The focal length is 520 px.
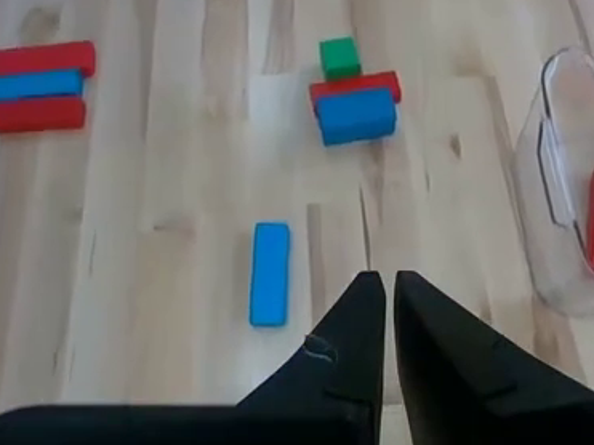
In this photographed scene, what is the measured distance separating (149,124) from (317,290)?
204 mm

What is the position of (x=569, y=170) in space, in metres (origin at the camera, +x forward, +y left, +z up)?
(0.404, -0.223, 0.043)

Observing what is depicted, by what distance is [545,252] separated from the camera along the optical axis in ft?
1.255

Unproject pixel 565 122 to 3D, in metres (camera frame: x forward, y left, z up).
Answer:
(0.420, -0.230, 0.085)

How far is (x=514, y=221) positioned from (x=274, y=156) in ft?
0.656

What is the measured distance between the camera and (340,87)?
1.409 feet

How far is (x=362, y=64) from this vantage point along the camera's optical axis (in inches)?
18.01

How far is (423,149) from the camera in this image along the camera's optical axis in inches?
16.64

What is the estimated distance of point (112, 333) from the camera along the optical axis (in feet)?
1.283

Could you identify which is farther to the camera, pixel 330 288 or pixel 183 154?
pixel 183 154

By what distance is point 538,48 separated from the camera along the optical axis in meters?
0.449

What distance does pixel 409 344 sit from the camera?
89mm

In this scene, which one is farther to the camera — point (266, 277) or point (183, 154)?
point (183, 154)

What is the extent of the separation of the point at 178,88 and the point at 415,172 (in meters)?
0.219

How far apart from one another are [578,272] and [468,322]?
0.351 metres

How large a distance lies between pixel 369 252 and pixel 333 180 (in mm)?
67

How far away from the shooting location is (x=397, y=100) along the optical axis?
0.434 metres

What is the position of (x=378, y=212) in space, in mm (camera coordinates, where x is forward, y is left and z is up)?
(407, -65, 8)

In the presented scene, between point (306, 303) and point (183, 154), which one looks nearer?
point (306, 303)

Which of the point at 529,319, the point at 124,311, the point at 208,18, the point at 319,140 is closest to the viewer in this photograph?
the point at 529,319

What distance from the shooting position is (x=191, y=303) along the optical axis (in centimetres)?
39.4

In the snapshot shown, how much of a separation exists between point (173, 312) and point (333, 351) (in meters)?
0.339

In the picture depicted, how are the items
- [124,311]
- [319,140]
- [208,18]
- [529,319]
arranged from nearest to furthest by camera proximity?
1. [529,319]
2. [124,311]
3. [319,140]
4. [208,18]
